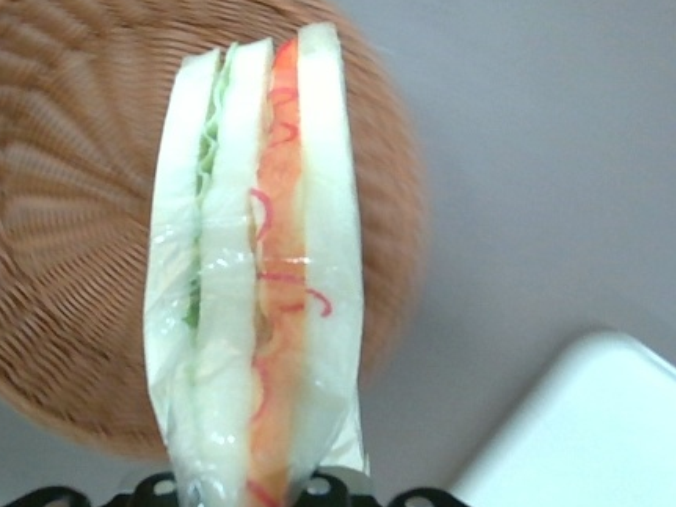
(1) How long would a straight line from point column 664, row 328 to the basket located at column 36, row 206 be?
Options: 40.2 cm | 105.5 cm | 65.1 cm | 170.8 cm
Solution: 40.2 cm
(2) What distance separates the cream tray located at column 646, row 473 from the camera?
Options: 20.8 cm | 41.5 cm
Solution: 41.5 cm
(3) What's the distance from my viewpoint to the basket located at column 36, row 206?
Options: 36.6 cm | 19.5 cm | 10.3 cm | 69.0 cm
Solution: 36.6 cm
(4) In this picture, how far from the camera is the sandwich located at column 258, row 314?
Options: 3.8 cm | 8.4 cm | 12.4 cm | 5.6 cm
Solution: 12.4 cm
